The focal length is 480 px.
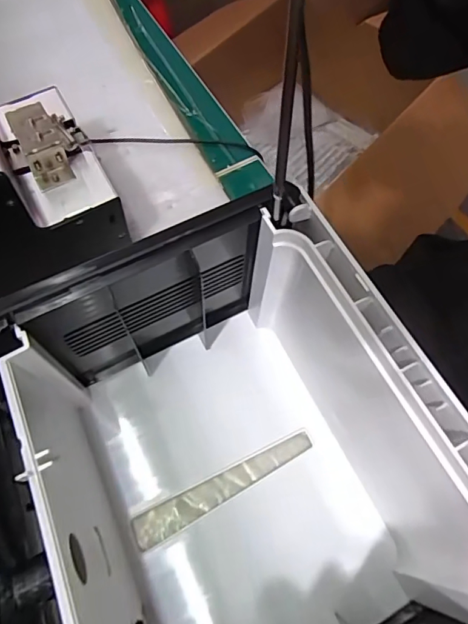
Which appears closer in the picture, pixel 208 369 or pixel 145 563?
pixel 145 563

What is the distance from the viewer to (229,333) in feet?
1.136

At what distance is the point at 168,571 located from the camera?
30.3 cm

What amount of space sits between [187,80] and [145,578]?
0.408 metres

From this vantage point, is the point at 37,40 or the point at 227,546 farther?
the point at 37,40

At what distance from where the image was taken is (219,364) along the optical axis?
1.119 feet

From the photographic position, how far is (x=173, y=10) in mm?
997

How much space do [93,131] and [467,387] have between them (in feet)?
1.209

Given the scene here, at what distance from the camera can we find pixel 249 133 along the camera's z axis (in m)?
1.137

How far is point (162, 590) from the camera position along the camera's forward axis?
0.300 m

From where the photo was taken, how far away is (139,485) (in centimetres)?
31.3

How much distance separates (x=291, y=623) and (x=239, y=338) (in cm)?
15.4

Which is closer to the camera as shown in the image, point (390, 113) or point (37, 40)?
point (37, 40)

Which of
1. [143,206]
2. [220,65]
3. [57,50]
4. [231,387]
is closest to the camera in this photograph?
[231,387]

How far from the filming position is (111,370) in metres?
0.332

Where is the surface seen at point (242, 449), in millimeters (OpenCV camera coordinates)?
(4, 81, 325)

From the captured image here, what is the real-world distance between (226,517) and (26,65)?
0.447m

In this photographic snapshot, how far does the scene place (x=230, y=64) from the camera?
95.9 centimetres

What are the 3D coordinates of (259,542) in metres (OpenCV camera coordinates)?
(0.013, 0.125, 0.308)

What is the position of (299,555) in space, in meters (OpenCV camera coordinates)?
(0.035, 0.130, 0.305)

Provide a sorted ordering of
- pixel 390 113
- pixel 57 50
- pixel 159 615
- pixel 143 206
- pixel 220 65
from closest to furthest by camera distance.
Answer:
pixel 159 615, pixel 143 206, pixel 57 50, pixel 220 65, pixel 390 113

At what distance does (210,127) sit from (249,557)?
332 millimetres

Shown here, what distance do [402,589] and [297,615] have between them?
2.30 inches
